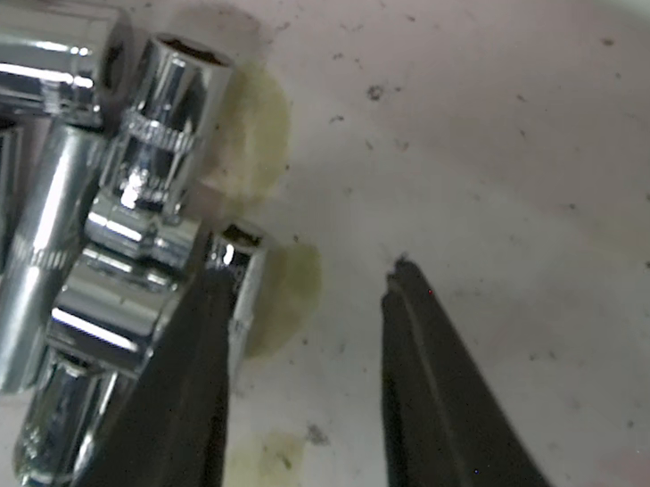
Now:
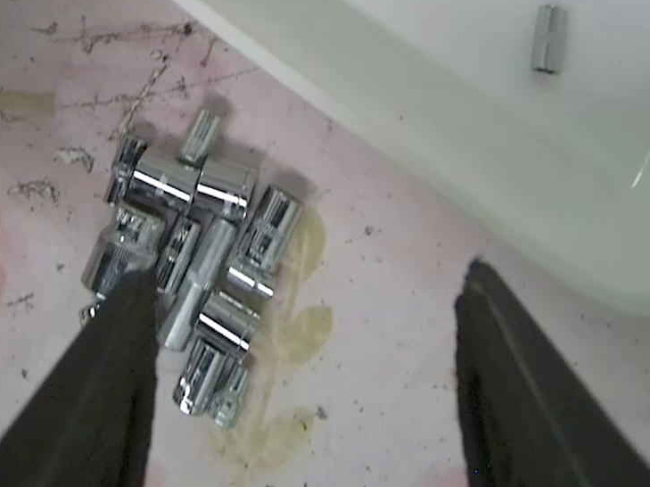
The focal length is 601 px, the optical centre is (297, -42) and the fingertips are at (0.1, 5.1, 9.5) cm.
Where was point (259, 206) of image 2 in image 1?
[131, 85]
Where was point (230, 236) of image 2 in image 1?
[89, 154]
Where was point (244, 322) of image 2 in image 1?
[141, 306]
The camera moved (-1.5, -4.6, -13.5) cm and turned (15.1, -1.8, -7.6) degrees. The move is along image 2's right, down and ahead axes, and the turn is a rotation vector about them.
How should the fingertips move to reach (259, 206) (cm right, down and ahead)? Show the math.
Same point in image 1: (131, 85)
Lens distortion: small
Without the rotation = (131, 85) rotated by (-15.1, 1.8, 7.6) degrees = (109, 237)
Parallax in x = 109 - 259 = -150 px
Pixels from centre = 109 - 297 = -188 px
Depth = (focal length * move right - pixels from centre * move ahead) / parallax = (601 * (-1.5) - (-188) * (-13.5)) / (-150) = (-901.5 - 2538) / (-150) = -3439.5 / (-150) = 22.9 cm
Right of the camera ≈ -1.5 cm
Down from the camera ≈ 8.8 cm
From the fingertips = (right, down, depth) - fingertips = (-1.5, 8.8, 22.9) - (0.1, 5.1, 9.5) = (-1.6, 3.7, 13.4) cm
Between the fingers? no
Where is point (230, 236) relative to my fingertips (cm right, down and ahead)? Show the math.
Same point in image 1: (89, 154)
Lens distortion: small
Without the rotation = (89, 154) rotated by (-15.1, 1.8, 7.6) degrees = (47, 313)
Parallax in x = 47 - 230 = -183 px
Pixels from centre = 47 - 297 = -250 px
Depth = (focal length * move right - pixels from centre * move ahead) / parallax = (601 * (-1.5) - (-250) * (-13.5)) / (-183) = (-901.5 - 3375) / (-183) = -4276.5 / (-183) = 23.4 cm
Right of the camera ≈ -2.6 cm
Down from the camera ≈ 10.1 cm
From the fingertips = (right, down, depth) - fingertips = (-2.6, 10.1, 23.4) - (0.1, 5.1, 9.5) = (-2.7, 5.0, 13.9) cm
Between the fingers? no
